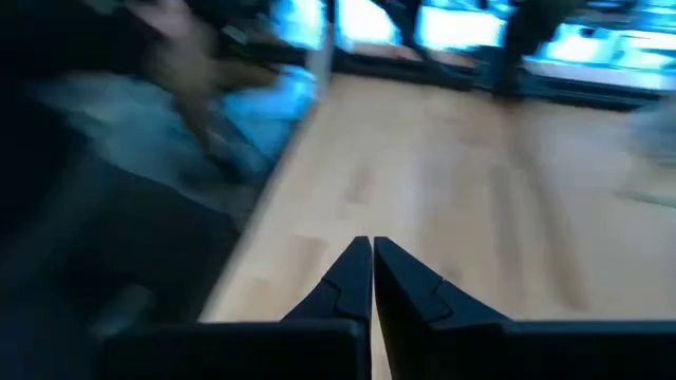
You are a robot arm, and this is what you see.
[request] Taking 96 cm as the threshold, is the spot at (329, 46) beyond it from the camera?
[reply] Nope.
[request] What's the camera's distance to the spot at (334, 156)?
[reply] 53.1 cm.
[request] What depth does the camera see the spot at (387, 52) at?
[reply] 72.6 cm.
[request] What's the distance from my viewpoint to the spot at (331, 226)?
[reply] 43.9 cm.
[request] i need the depth for the spot at (507, 206)
[reply] 48.1 cm.
